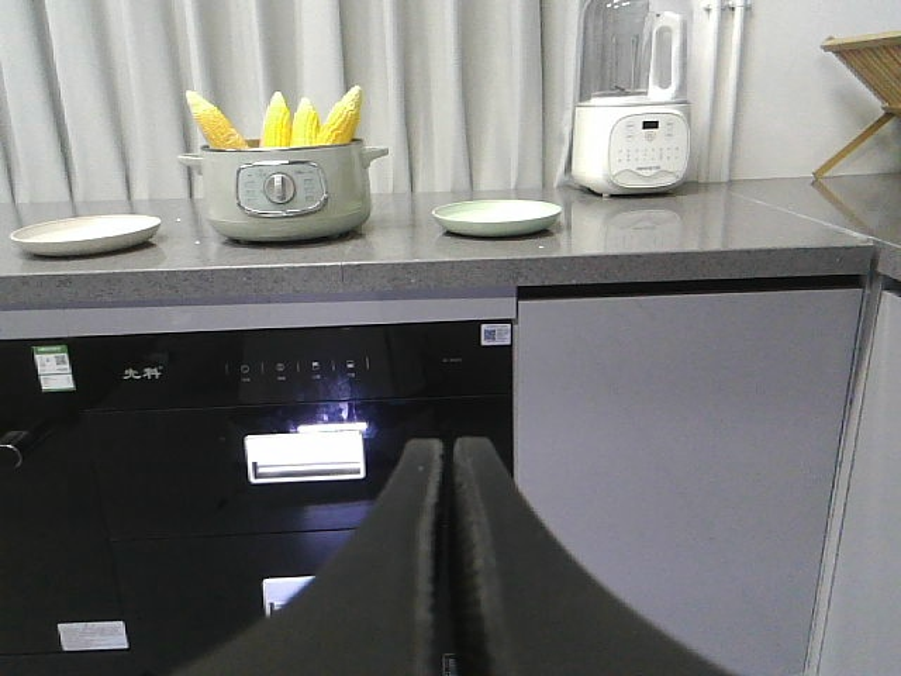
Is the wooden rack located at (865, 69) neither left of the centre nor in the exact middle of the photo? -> yes
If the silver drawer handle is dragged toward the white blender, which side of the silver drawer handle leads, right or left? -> right
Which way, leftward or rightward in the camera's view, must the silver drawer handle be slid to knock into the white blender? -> rightward
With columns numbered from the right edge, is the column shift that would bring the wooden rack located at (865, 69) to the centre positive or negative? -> positive
